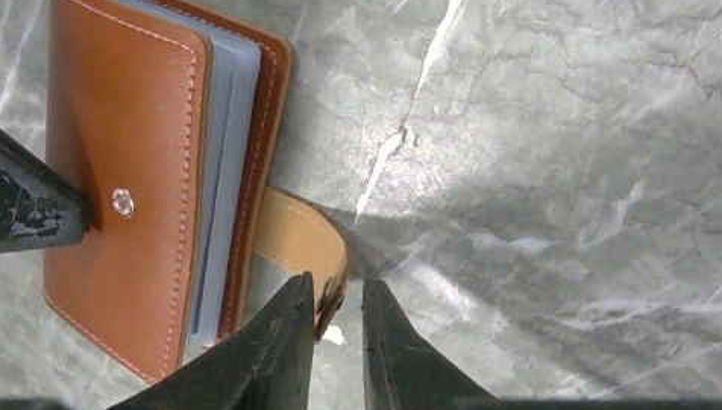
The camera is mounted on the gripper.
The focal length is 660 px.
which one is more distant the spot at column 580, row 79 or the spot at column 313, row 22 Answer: the spot at column 313, row 22
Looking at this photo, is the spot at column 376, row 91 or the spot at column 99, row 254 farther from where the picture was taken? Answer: the spot at column 99, row 254
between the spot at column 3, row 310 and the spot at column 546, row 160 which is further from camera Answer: the spot at column 3, row 310
